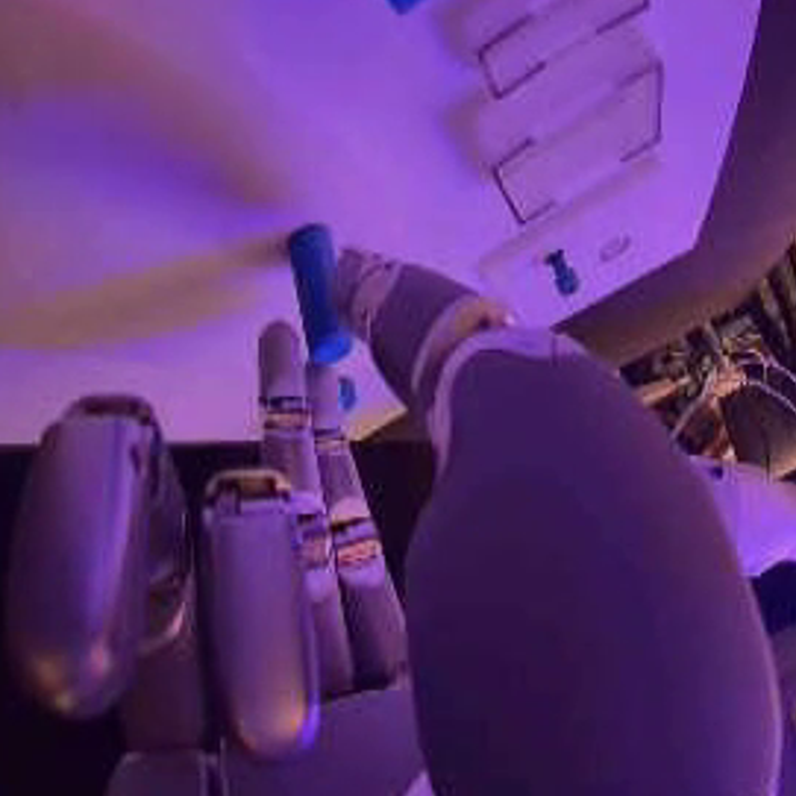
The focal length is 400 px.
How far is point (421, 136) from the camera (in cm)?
12.3
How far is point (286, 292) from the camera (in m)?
0.169
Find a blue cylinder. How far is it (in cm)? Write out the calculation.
Location: (312, 248)
Edge pixels: (307, 228), (332, 361)
Span in pixels = √((332 - 307)² + (361 - 228)²) = 135 px
Real span ≈ 4.2 cm
Distance from the camera = focal length · real span / span in pixels = 400 · 4.2 / 135 = 12.4 cm
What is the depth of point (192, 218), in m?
0.113
